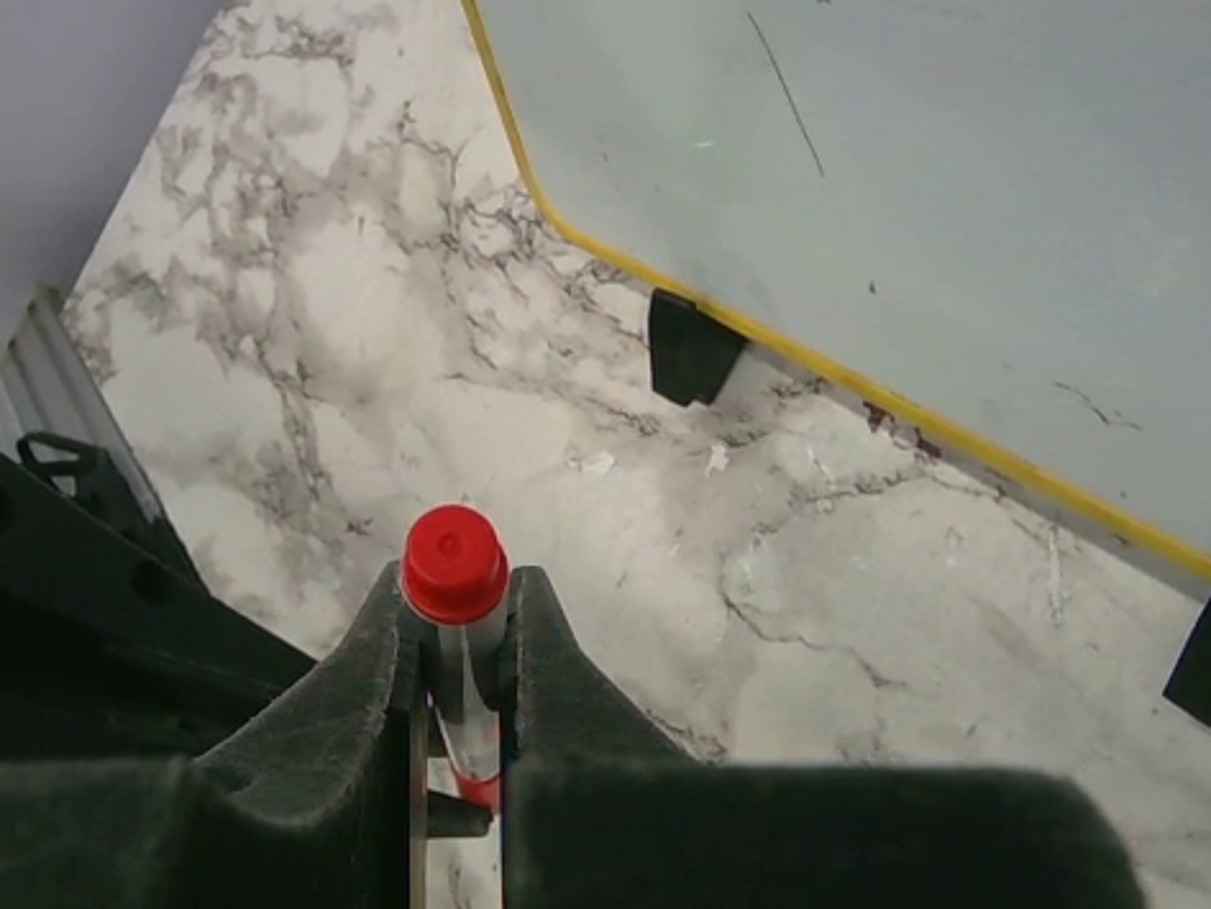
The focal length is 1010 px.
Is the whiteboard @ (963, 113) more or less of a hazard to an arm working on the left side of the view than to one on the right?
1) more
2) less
2
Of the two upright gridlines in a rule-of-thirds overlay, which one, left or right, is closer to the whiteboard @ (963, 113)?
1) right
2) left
1
